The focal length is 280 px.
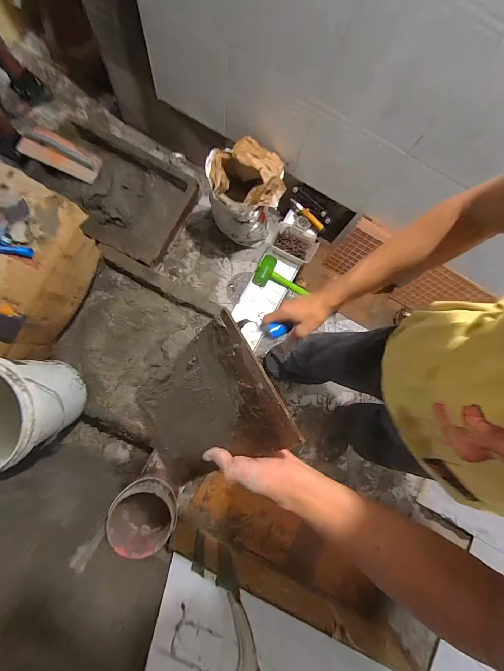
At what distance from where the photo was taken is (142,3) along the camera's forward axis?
0.789m

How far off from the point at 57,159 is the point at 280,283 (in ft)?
3.291

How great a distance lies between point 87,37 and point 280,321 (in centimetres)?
166.4

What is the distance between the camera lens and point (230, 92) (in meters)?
0.864

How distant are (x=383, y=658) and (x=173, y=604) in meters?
0.802

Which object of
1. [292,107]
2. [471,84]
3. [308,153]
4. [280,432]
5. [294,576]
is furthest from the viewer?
[294,576]

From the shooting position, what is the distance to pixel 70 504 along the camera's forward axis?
0.828 metres

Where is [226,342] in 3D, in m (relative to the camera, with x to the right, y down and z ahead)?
(-0.035, 0.009, 0.386)

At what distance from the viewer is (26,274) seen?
33.10 inches

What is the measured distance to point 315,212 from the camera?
1.162m

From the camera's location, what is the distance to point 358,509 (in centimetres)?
33.8

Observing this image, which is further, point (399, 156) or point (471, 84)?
point (399, 156)

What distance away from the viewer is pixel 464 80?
2.178 feet

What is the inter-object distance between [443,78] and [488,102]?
0.391ft

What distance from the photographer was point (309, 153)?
95.5cm

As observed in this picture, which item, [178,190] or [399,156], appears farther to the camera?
[178,190]

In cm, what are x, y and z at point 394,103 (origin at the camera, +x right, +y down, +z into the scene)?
(38.4, -62.4, 75.0)

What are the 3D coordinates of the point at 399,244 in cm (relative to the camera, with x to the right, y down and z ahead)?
(22.4, -13.8, 42.5)

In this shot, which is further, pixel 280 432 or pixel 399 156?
pixel 399 156

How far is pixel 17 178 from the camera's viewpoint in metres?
0.866

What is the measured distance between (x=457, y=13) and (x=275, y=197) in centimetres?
60.0

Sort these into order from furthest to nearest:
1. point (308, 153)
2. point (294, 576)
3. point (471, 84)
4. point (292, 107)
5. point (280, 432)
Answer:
point (294, 576), point (308, 153), point (292, 107), point (471, 84), point (280, 432)

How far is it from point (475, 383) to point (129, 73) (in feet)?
4.752
